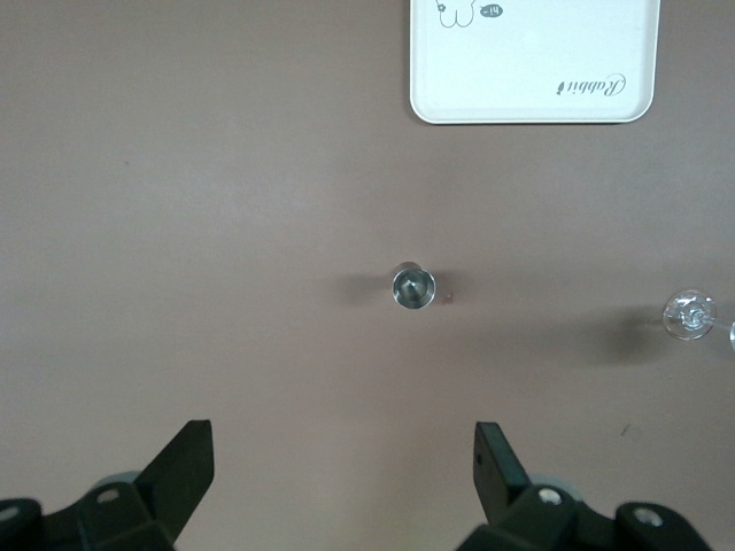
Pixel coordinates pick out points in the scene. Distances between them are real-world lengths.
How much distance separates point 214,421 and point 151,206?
316 millimetres

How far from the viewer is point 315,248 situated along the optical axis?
1.984 ft

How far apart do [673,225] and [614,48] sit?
0.792 feet

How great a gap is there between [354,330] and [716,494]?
568 millimetres

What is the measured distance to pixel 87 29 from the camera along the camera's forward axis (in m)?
0.576

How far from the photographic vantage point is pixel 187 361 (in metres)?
0.628

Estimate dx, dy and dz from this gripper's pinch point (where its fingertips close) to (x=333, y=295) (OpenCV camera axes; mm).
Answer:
(-41, -41, 448)

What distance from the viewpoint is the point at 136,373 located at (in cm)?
63.3

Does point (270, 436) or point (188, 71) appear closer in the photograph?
point (188, 71)

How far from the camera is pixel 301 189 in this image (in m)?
0.595

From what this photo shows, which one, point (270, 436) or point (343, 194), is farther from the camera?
point (270, 436)

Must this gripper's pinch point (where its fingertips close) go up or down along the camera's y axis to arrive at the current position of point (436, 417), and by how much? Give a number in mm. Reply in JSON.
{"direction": "down", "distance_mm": 132}

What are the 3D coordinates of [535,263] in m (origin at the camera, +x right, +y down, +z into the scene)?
(0.222, -0.023, 0.599)

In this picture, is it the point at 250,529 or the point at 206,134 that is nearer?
the point at 206,134

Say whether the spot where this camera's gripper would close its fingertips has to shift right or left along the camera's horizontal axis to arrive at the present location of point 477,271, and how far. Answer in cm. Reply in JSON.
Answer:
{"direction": "right", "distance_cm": 15.4}

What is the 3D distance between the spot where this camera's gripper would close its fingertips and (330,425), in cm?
49.5

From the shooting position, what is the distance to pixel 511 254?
598 mm

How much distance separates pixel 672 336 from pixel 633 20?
417 mm

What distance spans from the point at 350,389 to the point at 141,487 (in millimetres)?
522

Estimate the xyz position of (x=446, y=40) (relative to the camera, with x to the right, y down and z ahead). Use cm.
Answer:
(9.6, -30.6, 56.4)

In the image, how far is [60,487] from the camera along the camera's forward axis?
0.656 metres

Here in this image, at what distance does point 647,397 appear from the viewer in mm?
617

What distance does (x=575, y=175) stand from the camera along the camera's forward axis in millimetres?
583

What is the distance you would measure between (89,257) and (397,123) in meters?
0.462

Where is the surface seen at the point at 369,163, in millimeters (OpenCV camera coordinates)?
(-3, -155, 589)
